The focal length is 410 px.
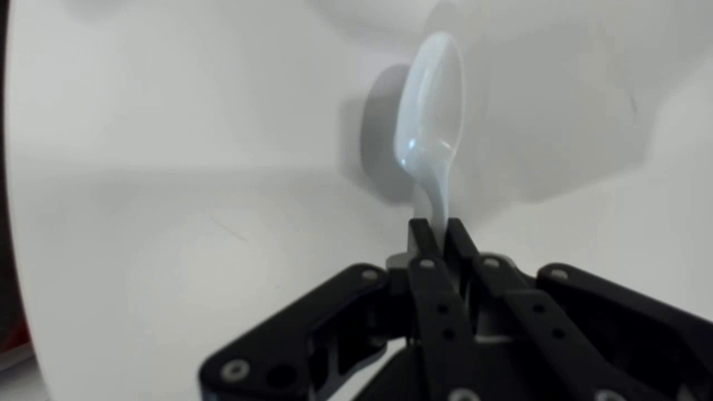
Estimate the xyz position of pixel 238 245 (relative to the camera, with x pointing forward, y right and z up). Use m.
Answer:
(0.189, -0.056, -0.020)

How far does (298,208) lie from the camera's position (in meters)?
0.185

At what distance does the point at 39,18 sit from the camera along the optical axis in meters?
0.158

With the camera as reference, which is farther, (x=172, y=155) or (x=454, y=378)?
(x=172, y=155)

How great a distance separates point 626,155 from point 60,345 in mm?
281

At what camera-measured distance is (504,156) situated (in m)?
0.181

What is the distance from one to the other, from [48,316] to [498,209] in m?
0.219

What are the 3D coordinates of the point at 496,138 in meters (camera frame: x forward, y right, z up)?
(0.179, 0.059, 0.028)

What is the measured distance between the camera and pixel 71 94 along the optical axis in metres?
0.167

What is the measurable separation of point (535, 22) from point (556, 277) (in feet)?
0.347

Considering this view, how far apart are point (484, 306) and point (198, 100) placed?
0.136 metres

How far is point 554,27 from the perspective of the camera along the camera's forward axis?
16.5 centimetres

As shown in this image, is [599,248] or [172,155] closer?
[172,155]

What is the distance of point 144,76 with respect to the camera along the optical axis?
0.166 meters

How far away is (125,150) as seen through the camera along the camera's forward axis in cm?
17.4

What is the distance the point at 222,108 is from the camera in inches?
6.72

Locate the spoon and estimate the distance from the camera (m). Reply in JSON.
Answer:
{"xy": [431, 106], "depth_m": 0.170}

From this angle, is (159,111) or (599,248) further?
(599,248)
